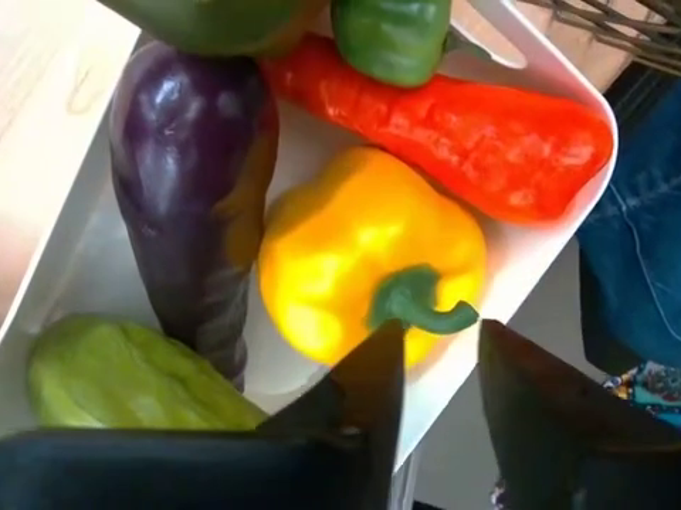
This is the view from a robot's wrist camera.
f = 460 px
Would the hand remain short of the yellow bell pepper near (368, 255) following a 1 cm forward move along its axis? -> yes
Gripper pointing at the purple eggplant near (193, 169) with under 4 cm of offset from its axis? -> no
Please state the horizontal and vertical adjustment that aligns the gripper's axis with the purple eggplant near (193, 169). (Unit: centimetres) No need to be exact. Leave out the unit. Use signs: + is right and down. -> (-6, -4)
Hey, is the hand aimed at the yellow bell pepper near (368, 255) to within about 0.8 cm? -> no
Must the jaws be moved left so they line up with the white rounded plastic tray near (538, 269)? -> no
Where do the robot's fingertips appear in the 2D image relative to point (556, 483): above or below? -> above
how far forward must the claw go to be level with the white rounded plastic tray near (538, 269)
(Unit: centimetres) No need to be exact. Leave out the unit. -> 5
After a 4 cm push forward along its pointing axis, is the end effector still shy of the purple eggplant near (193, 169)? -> no
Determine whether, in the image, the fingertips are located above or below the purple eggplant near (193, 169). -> below
